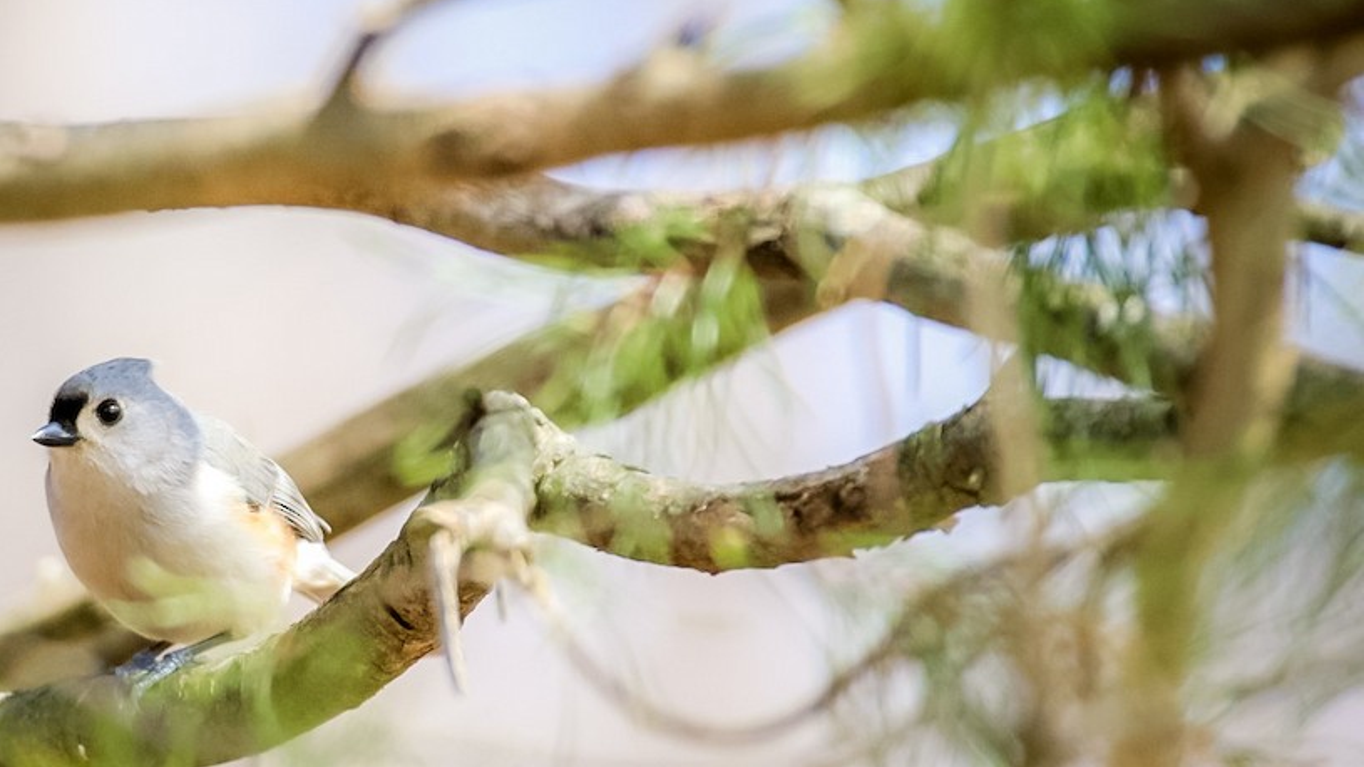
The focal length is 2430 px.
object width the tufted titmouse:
61 mm
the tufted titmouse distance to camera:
681 mm
